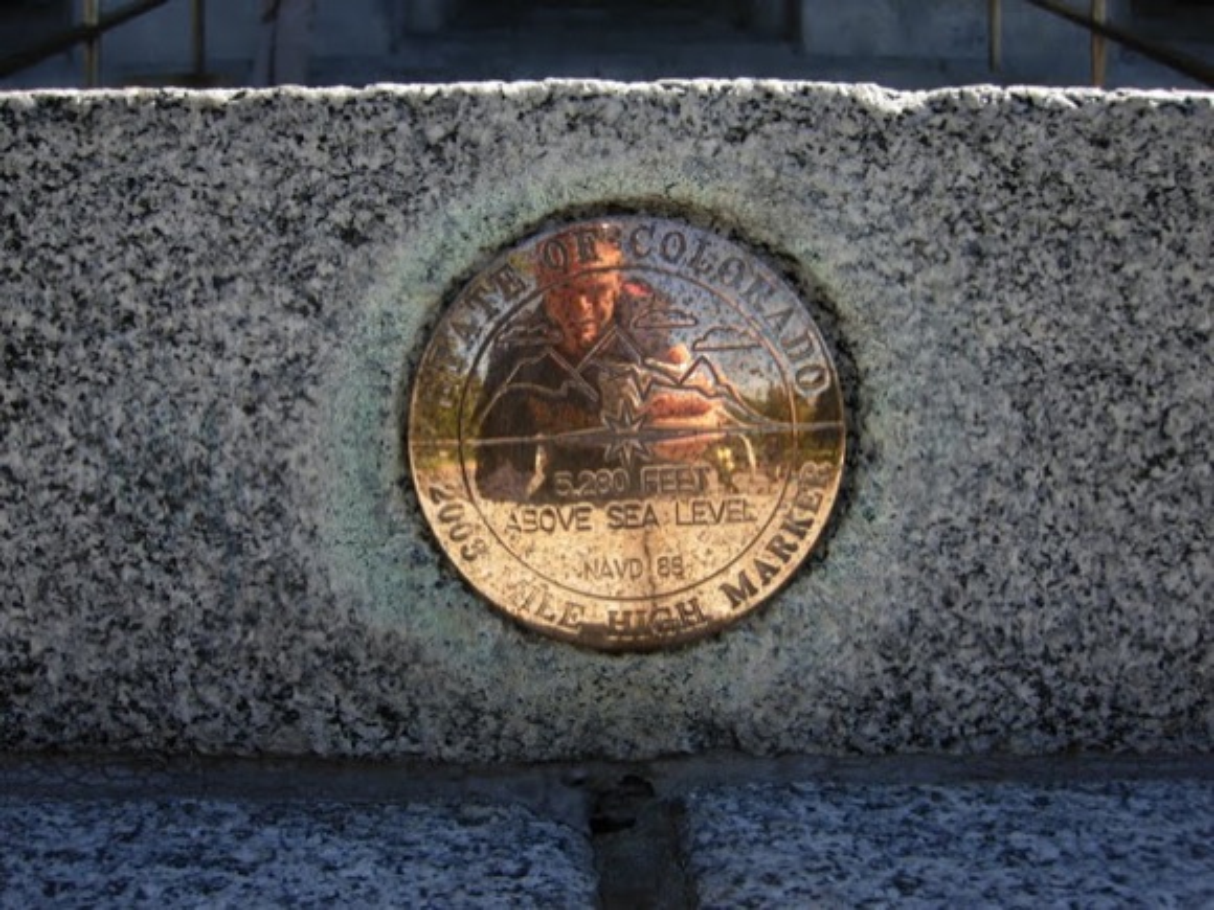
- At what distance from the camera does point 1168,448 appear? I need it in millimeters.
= 426
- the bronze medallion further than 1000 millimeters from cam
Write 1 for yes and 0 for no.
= 0
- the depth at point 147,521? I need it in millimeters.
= 420
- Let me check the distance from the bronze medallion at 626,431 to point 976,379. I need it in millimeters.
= 74
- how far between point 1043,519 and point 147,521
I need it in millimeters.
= 186
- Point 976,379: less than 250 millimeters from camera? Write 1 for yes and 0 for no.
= 0
